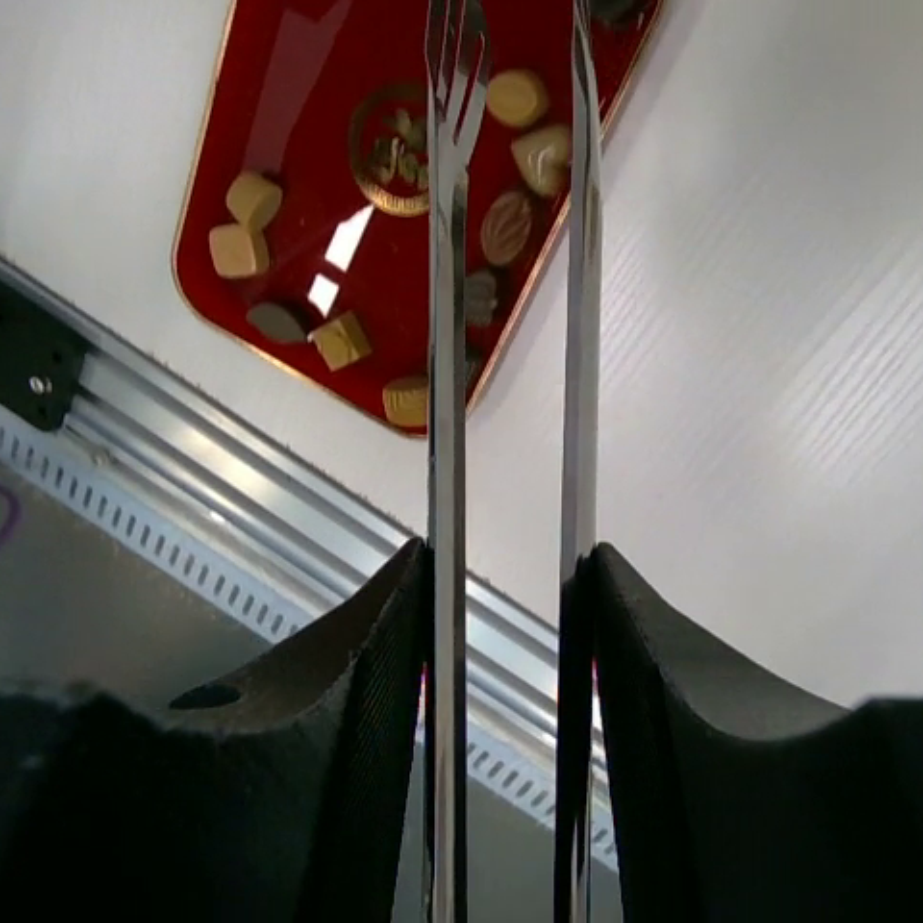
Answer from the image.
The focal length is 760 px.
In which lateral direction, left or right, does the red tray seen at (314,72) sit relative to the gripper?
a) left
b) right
a
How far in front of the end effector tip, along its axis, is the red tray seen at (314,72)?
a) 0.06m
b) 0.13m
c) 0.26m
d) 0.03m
c
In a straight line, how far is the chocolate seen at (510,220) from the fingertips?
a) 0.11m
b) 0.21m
b
